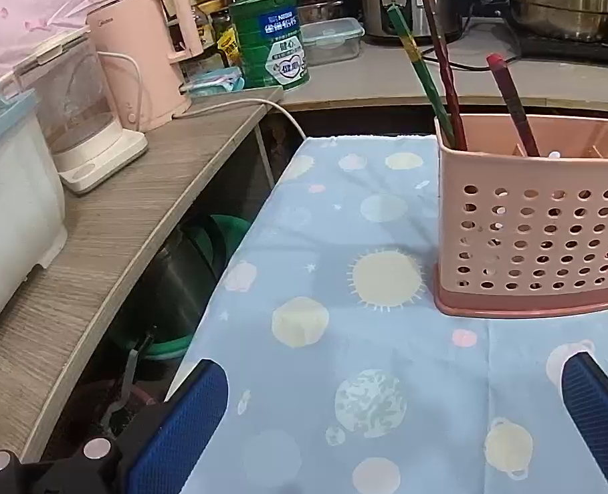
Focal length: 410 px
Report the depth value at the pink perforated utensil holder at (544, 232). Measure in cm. 23.8 centimetres from the camera.
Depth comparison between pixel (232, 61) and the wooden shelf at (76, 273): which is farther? Pixel (232, 61) is the farther one.
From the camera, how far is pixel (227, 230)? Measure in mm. Estimated at 796 millimetres.
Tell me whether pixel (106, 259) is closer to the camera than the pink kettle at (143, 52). yes
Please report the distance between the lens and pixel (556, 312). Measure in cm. Looks like 27.9 centimetres.
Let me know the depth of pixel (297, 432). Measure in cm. The depth is 26.7 centimetres.
